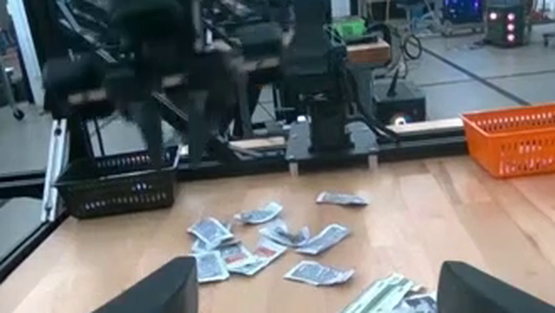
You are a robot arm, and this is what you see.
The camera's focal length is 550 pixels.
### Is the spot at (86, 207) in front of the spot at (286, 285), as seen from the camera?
no

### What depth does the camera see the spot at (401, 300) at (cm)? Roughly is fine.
roughly 41 centimeters

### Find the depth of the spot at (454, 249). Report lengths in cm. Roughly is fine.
roughly 50 centimeters

